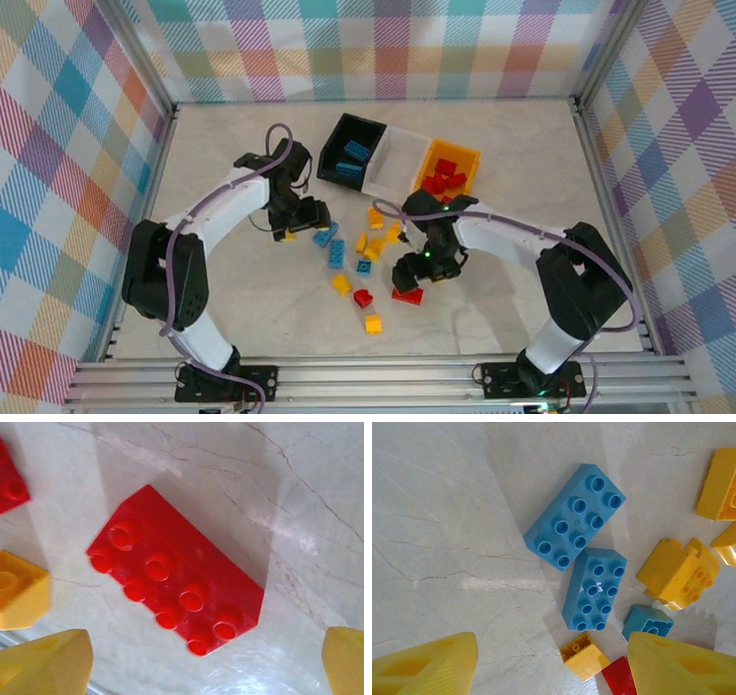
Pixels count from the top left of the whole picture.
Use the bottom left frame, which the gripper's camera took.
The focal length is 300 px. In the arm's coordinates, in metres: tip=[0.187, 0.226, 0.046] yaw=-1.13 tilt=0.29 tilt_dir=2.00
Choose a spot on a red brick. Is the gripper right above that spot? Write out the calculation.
Red brick: pixel (174, 582)
Spot straight below the gripper: (218, 609)
Error right in the picture ~ -0.016 m
Error up in the picture ~ 0.008 m
Picture right, in the arm's axes = (cos(yaw), sin(yaw)) = (cos(-1.13), sin(-1.13)) = (0.427, -0.904)
Picture up, in the arm's axes = (-sin(yaw), cos(yaw)) = (0.904, 0.427)
Move = error right * picture right + error up * picture up = -0.016 * (0.427, -0.904) + 0.008 * (0.904, 0.427) = (0.000, 0.018) m
New position = tip + move = (0.187, 0.226) + (0.000, 0.018) = (0.187, 0.244) m
Length of the move = sqrt(0.000**2 + 0.018**2) = 0.018 m
Lined up (within 0.02 m)? 0.018 < 0.02, so yes
